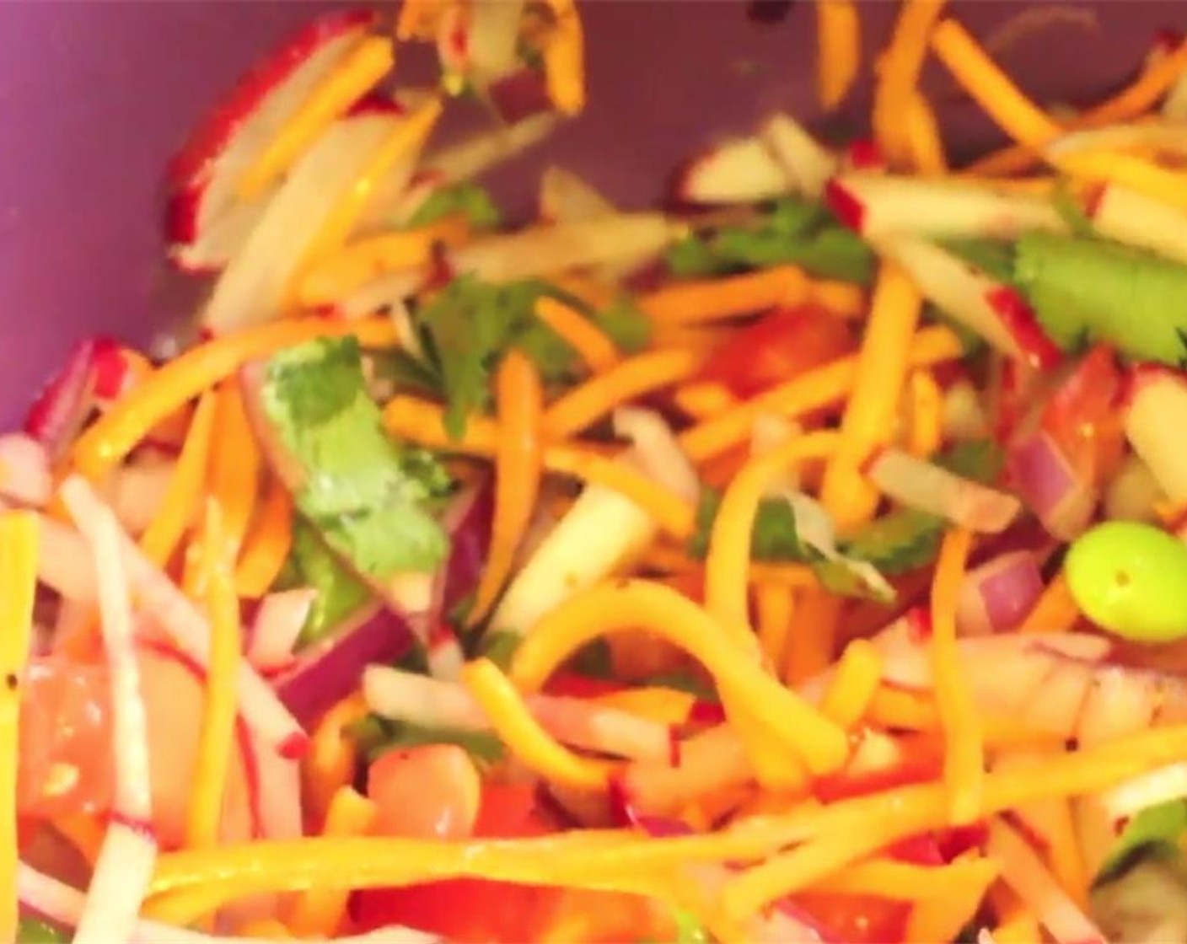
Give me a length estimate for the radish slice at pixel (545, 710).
It's 3.2 centimeters long.

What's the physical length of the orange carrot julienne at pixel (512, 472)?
Roughly 2.9 centimeters at its longest.

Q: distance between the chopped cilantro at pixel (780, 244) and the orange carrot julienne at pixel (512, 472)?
4.2 centimeters

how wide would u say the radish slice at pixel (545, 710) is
I'd estimate 0.5 centimeters.

